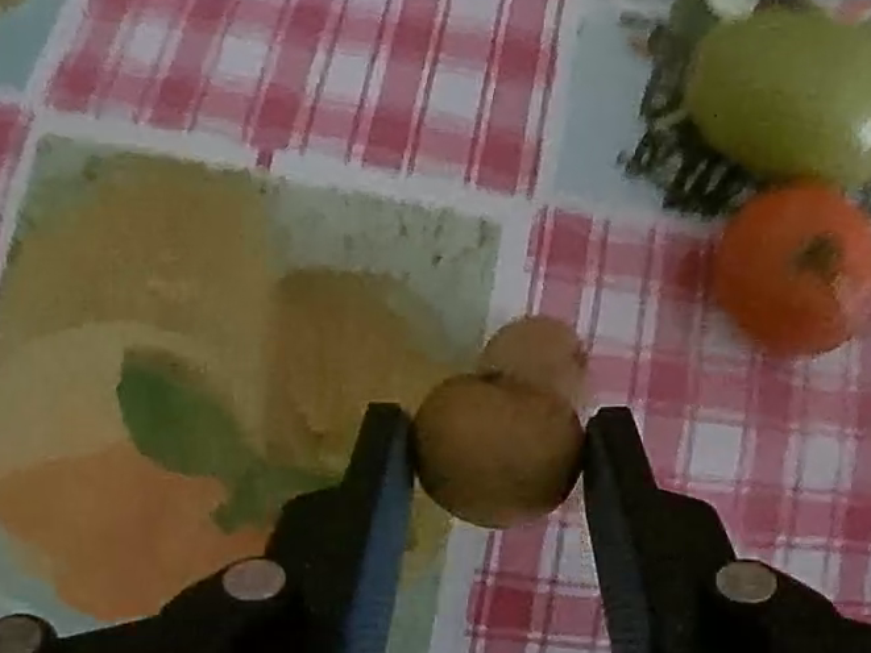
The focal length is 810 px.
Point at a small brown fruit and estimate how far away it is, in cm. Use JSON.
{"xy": [500, 449], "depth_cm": 11.4}
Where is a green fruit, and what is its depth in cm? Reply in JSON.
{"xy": [800, 92], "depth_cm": 16.1}
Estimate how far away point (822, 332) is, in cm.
15.3
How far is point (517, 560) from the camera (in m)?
0.157
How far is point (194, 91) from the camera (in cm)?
18.3
